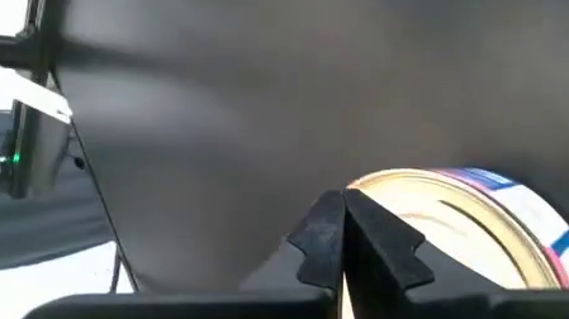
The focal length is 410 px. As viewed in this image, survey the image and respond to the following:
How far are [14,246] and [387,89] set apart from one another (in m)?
1.91

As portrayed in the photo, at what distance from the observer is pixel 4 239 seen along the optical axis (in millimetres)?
1675

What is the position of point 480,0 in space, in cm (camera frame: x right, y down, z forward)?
(7.2, -5.8, 14.2)

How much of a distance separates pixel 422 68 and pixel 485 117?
0.105 ft

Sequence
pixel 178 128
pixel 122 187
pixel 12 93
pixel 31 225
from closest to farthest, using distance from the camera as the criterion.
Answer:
pixel 178 128, pixel 122 187, pixel 12 93, pixel 31 225

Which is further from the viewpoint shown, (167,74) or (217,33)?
(167,74)

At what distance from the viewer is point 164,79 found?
32.3 cm

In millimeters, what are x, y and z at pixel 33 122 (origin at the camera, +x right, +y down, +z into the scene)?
(-371, -56, 620)

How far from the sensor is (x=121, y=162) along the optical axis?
1.305 feet

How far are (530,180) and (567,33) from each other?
5.0 centimetres

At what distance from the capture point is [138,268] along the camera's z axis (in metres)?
0.38

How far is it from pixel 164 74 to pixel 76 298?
304 mm

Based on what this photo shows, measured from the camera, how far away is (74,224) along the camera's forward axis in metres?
1.85

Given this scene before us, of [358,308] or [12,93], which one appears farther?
[12,93]

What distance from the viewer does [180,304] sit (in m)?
0.04

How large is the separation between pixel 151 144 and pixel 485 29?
0.912 feet

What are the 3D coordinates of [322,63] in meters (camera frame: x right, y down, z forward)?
(0.019, -0.048, 0.200)

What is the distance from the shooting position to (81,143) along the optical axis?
18.95 inches

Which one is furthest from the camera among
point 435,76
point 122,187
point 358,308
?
point 122,187

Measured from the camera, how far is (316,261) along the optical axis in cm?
6.6

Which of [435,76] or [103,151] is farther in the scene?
[103,151]

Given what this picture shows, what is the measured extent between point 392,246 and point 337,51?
0.14 meters

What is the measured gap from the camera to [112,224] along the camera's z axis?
0.42m
